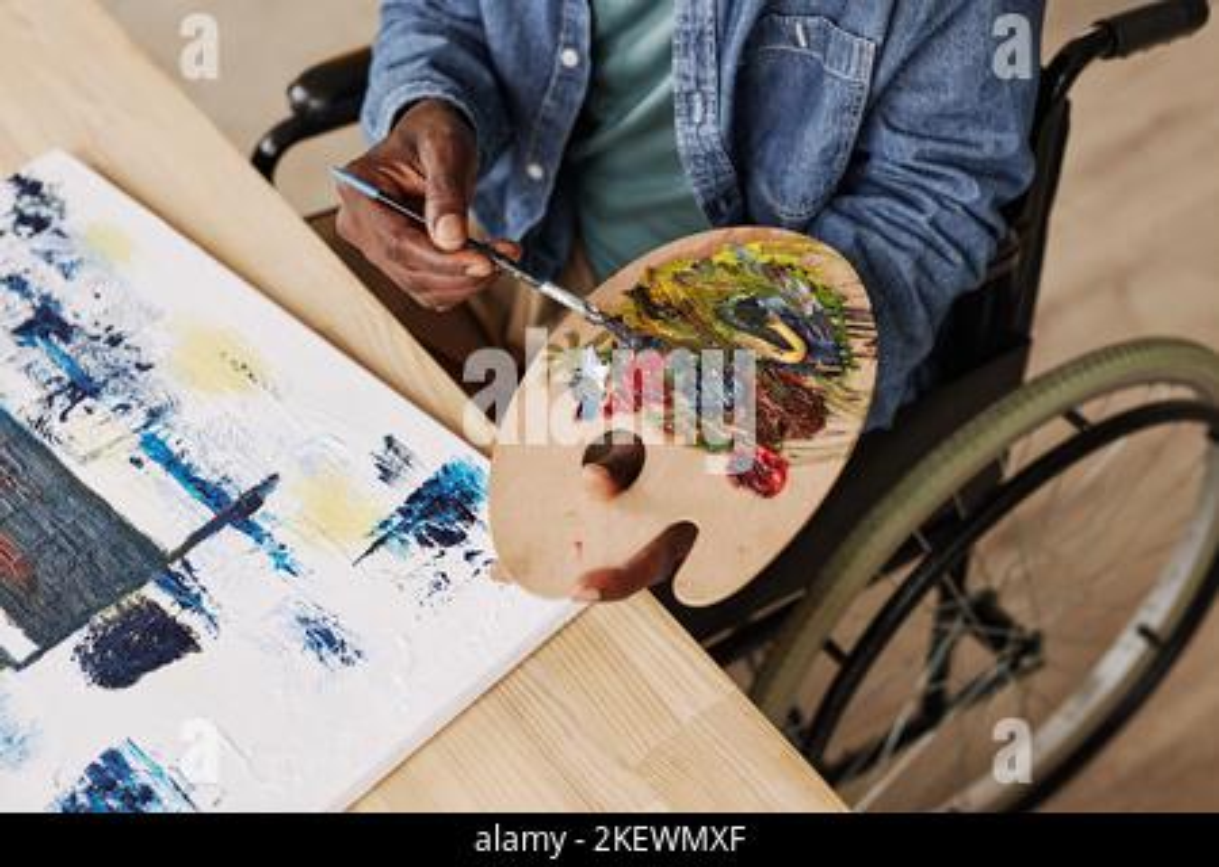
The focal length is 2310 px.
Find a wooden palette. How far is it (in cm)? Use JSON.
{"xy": [670, 470], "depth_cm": 136.5}
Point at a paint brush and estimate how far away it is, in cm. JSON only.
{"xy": [502, 264], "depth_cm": 146.3}
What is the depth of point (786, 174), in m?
1.642
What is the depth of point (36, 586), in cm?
140.2
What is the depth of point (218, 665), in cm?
135.4
